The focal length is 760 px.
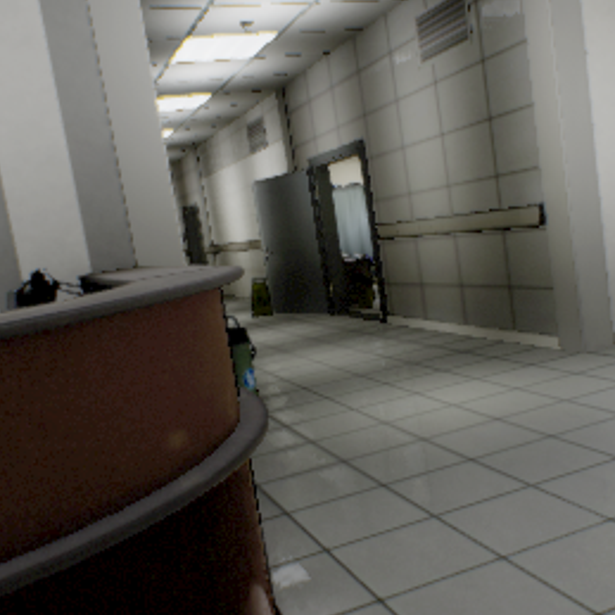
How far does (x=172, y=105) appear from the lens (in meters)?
11.2

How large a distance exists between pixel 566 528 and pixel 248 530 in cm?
145

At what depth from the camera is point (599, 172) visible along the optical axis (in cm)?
585

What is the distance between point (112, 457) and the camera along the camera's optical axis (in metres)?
1.54

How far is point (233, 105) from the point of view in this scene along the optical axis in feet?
39.4

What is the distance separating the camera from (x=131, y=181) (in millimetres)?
4633

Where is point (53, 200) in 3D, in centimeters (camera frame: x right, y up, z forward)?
(-147, 61, 451)

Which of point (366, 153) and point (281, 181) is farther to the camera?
point (281, 181)

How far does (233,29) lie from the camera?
763 centimetres

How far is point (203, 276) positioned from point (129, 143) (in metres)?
2.95

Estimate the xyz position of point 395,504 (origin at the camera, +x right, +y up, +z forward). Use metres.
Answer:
(0.40, -0.90, 3.39)

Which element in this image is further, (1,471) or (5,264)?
(5,264)

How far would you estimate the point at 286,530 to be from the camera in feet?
10.8

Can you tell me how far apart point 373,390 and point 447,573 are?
3.05 metres

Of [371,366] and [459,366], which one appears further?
[371,366]

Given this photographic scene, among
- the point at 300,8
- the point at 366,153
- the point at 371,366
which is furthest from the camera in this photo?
the point at 366,153

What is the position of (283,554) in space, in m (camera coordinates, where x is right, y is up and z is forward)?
(-0.09, -1.01, 3.05)

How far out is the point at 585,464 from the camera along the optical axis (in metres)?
3.51

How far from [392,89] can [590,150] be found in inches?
111

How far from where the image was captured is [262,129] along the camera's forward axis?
12273 millimetres

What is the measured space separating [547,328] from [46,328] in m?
5.51

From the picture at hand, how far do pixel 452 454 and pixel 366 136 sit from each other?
5587 mm

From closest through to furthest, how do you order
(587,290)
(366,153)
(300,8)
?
(587,290) → (300,8) → (366,153)
